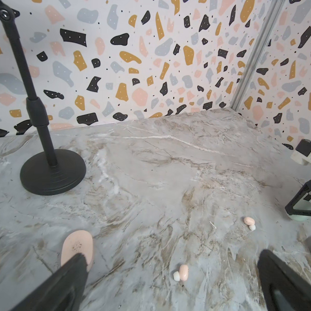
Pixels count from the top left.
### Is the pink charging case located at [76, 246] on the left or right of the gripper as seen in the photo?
left

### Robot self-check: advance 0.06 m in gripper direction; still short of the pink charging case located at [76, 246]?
yep

